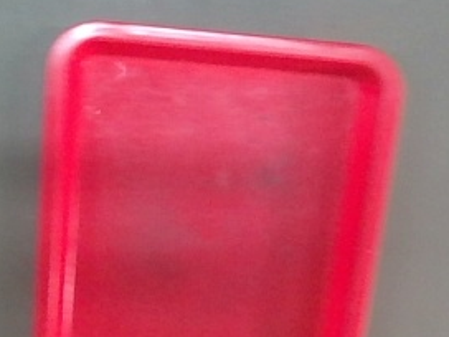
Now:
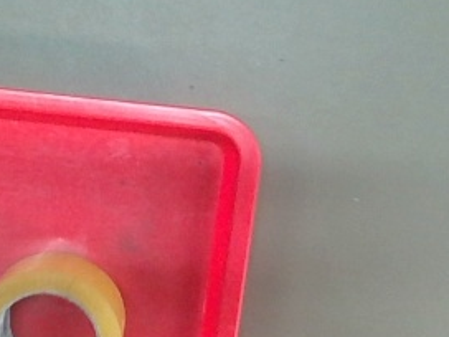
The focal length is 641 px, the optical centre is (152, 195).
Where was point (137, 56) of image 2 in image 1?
out of view
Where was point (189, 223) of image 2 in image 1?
[325, 157]
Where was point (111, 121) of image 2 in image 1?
[258, 58]
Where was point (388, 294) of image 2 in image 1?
out of view
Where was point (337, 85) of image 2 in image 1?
out of view
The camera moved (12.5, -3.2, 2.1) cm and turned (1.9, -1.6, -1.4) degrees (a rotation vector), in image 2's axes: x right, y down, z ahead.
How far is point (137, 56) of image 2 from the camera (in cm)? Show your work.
Same point in image 1: out of view, so can't triangulate
Estimated depth ≈ 46.7 cm
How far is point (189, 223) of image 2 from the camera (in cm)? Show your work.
Same point in image 1: (325, 157)
Lens distortion: small
Without the rotation = (325, 157) rotated by (-1.9, 1.6, 1.4) degrees = (345, 183)
Parallax in x = 345 - 189 = 156 px
Pixels from centre = 345 - 152 = 193 px
Depth = (focal length × move right - pixels from centre × move ahead) / parallax = (641 × 12.5 - 193 × 2.1) / 156 = (8012.5 - 405.3) / 156 = 7607.2 / 156 = 48.8 cm
